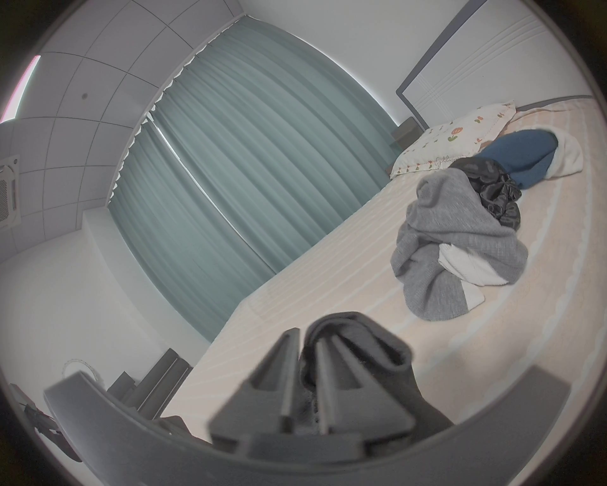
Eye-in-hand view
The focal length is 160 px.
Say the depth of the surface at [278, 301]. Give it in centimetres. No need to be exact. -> 69 centimetres
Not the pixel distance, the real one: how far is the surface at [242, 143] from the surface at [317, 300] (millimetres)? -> 1414 millimetres
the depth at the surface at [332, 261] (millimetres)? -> 630 millimetres
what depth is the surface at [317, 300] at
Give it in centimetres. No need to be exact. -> 46 centimetres
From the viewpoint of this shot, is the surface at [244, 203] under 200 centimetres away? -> yep
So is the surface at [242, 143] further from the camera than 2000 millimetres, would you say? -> nope
